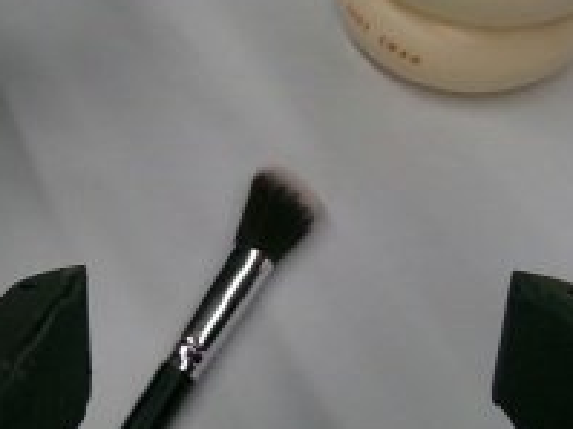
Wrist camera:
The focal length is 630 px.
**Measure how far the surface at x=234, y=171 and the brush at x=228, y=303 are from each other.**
5.6 cm

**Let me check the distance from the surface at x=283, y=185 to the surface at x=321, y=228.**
2.0 cm

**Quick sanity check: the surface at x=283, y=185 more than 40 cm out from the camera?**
nope

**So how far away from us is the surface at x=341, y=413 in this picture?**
19.0 cm

